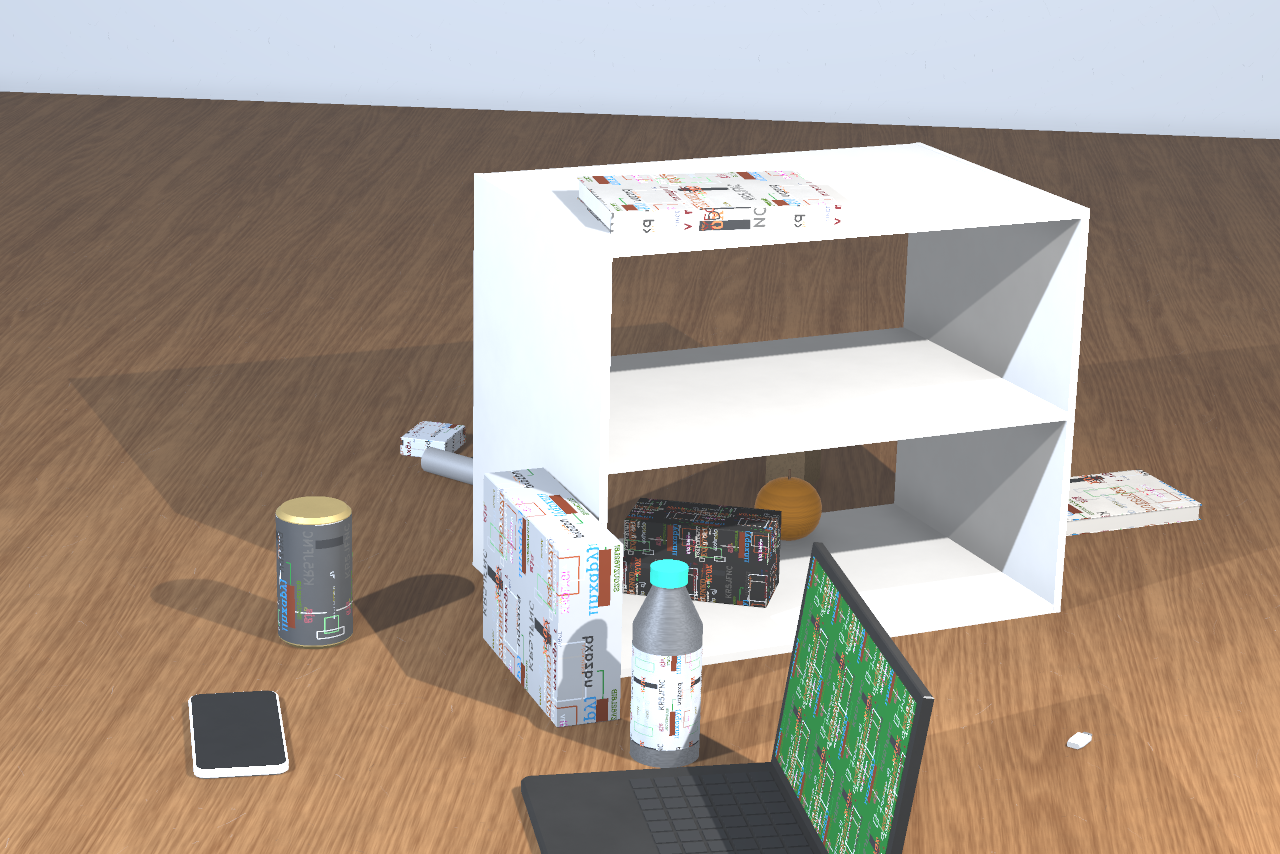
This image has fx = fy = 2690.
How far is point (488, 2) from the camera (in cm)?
470.0
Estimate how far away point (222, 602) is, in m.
2.460
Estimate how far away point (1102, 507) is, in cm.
271.7
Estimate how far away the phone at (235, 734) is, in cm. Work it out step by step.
Actual size ≈ 7.3 cm
Endpoints: (191, 737), (283, 731)
Size in the image = √((283 − 191)² + (737 − 731)²) = 92 px
Depth = focal length × actual size ÷ size in the image = 2690 × 7.3 ÷ 92 = 213.4 cm
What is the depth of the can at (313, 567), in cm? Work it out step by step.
Actual size ≈ 13.3 cm
Endpoints: (313, 496), (315, 648)
Size in the image = √((315 − 313)² + (648 − 496)²) = 152 px
Depth = focal length × actual size ÷ size in the image = 2690 × 13.3 ÷ 152 = 235.4 cm
